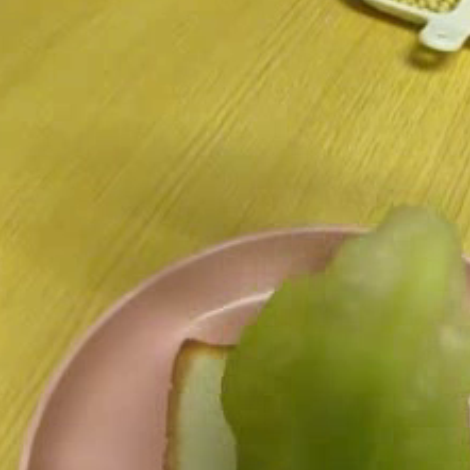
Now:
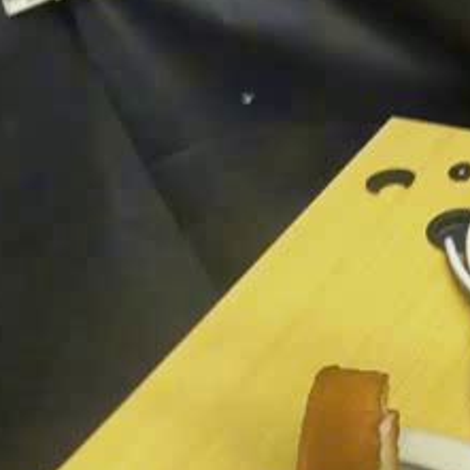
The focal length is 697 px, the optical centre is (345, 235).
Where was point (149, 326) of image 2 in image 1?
out of view
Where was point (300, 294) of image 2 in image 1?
out of view
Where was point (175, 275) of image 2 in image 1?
out of view
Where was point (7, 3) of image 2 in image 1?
out of view
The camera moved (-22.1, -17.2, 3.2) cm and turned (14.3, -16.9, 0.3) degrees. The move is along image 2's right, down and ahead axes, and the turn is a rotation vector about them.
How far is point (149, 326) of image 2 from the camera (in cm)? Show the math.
Match in image 1: out of view, so can't triangulate
Estimated depth ~ 90.0 cm
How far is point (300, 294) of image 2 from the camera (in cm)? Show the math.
Match in image 1: out of view, so can't triangulate
Estimated depth ~ 56.4 cm
